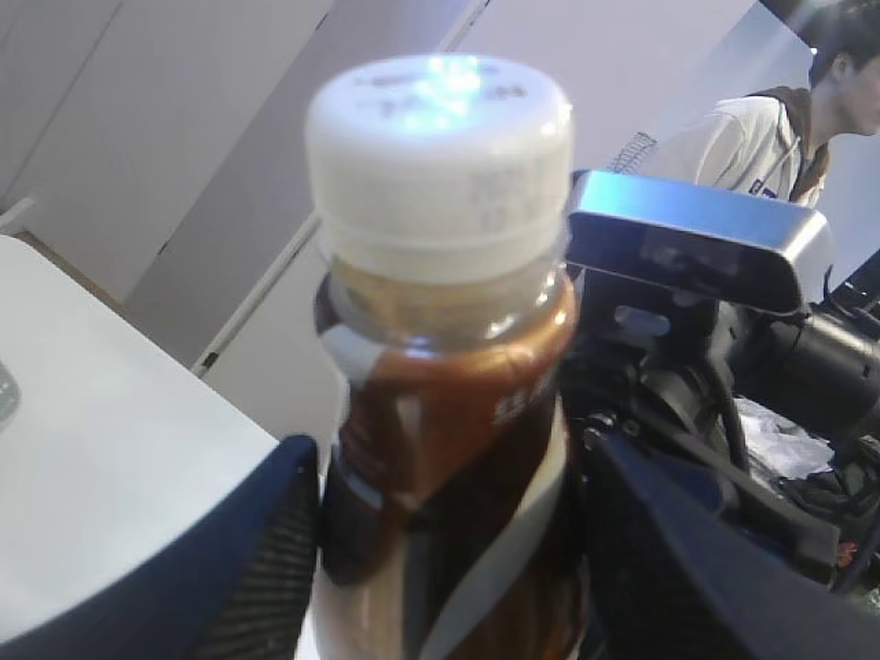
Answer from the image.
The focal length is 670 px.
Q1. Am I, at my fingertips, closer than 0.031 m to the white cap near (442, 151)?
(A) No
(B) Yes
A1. (A) No

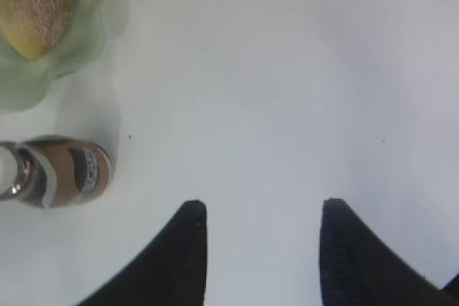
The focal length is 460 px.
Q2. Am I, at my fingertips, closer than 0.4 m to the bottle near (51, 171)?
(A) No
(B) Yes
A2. (B) Yes

